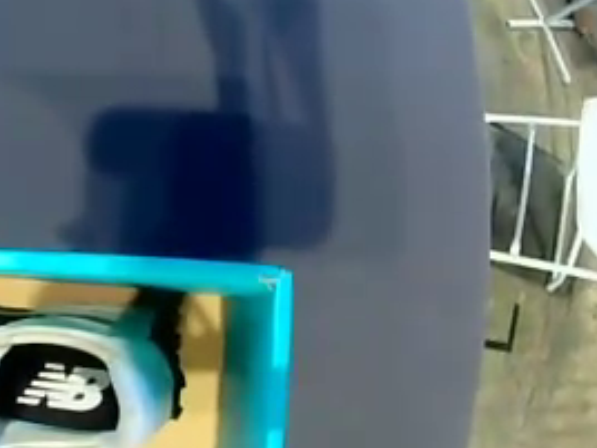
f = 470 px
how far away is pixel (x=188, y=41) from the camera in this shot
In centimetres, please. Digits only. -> 34.8
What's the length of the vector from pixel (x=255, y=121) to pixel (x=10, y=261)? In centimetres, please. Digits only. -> 22.6
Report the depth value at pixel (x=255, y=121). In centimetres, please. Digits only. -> 35.7
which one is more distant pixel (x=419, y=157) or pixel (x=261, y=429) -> pixel (x=419, y=157)
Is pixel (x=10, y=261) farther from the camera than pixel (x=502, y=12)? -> No.
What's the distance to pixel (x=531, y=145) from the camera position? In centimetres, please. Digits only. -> 138.9
